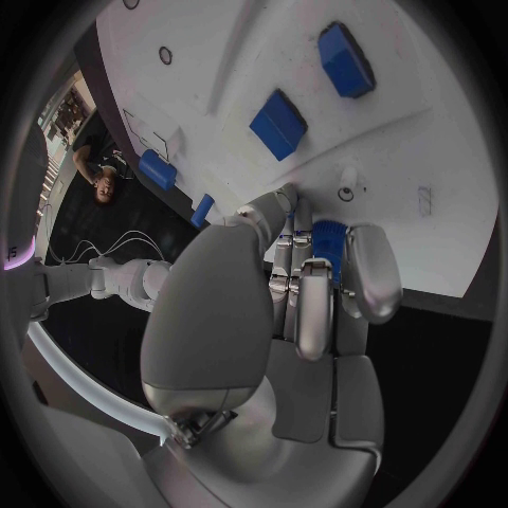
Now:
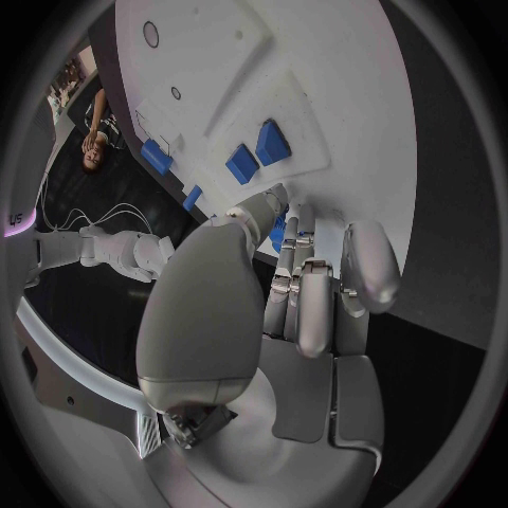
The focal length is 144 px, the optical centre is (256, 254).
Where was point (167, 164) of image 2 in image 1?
[170, 177]
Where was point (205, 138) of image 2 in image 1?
[212, 117]
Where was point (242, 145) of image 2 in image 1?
[277, 92]
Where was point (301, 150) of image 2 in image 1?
[390, 80]
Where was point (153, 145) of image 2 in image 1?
[152, 155]
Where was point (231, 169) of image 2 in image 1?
[261, 135]
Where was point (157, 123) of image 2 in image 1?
[148, 118]
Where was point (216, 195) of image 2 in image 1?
[233, 203]
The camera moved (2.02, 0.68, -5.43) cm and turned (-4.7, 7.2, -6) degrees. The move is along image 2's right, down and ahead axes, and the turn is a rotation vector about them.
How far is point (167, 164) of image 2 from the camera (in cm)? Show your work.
In image 1: (170, 177)
Lens distortion: too large to triangulate
Depth by eye ≈ 21.2 cm
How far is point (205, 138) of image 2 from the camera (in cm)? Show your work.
In image 1: (212, 117)
Lens distortion: too large to triangulate
Depth by eye ≈ 13.0 cm
